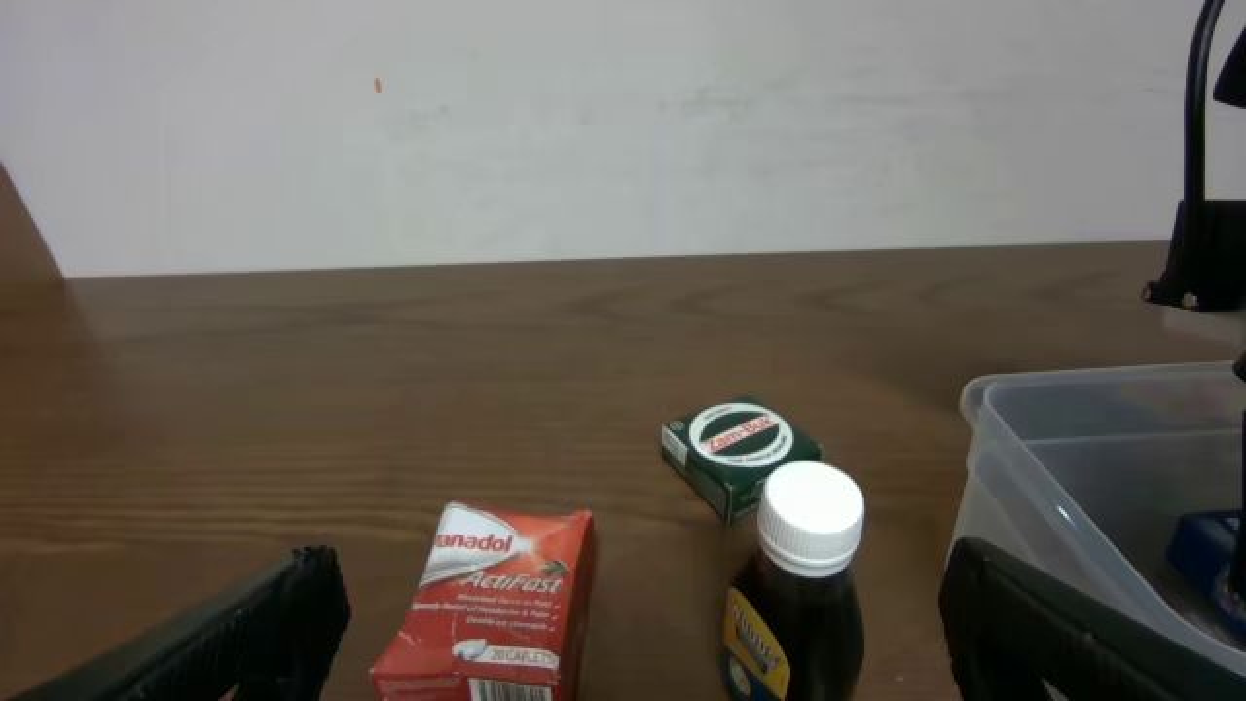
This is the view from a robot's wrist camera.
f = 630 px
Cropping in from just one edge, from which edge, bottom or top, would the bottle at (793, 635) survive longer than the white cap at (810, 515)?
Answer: Top
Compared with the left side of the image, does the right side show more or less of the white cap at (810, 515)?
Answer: More
